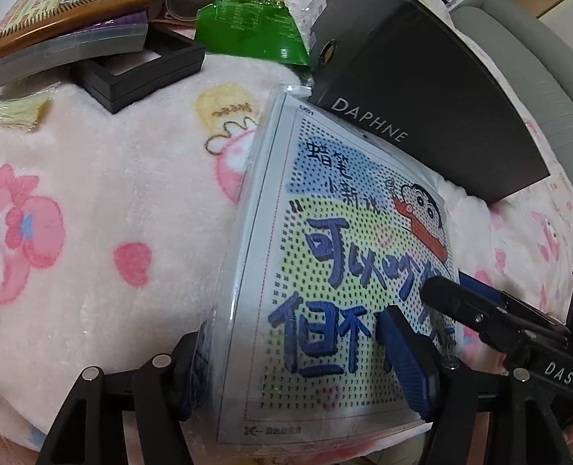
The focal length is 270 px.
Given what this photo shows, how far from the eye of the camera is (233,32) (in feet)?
0.48

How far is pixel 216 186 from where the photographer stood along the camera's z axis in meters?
0.12

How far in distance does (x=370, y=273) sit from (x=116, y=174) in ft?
0.42

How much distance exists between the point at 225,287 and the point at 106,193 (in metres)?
0.07

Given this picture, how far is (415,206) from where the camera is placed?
6.65 inches

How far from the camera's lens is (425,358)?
0.07 metres

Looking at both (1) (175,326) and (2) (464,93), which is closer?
(1) (175,326)

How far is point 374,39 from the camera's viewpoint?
0.12 metres

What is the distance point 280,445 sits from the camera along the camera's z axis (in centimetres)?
7.8

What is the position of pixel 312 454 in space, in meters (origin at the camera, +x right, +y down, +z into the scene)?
(0.010, 0.101, 0.088)

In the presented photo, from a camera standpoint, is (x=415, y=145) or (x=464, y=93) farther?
(x=415, y=145)

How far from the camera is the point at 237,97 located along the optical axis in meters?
0.14

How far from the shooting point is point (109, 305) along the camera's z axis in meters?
0.08

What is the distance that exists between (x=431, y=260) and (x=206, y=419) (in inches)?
6.19

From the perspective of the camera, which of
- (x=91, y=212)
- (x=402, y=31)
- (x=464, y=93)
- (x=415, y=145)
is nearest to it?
(x=91, y=212)

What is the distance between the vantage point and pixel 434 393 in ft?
0.19

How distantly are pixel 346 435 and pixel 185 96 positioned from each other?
0.19 m

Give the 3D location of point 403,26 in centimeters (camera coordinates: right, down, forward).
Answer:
(6.4, -11.9, 10.5)

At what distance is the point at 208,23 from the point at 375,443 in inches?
11.03

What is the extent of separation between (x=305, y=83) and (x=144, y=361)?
0.20 metres

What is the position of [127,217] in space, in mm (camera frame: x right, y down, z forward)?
(-65, -6, 94)

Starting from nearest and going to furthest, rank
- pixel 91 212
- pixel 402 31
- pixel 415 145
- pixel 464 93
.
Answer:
pixel 91 212, pixel 402 31, pixel 464 93, pixel 415 145

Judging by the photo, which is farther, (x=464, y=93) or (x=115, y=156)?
(x=464, y=93)
